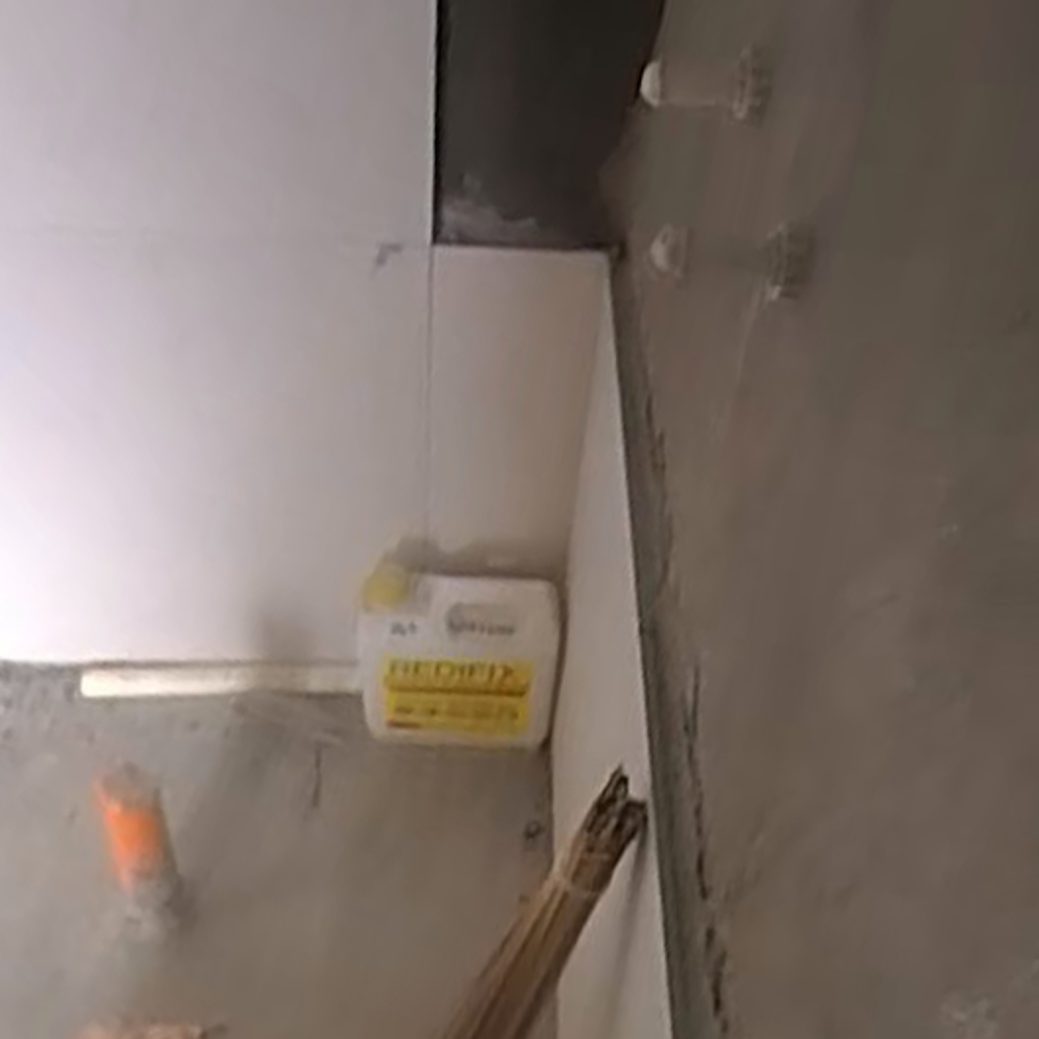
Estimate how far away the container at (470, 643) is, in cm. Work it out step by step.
Edge pixels: (356, 653), (560, 653)
Actual span ~ 22.5 cm
Apparent span = 560 - 356 = 204 px
Focal length ~ 1390 px
Distance from the camera = focal length * actual span / apparent span = 1390 * 22.5 / 204 = 153.3 cm
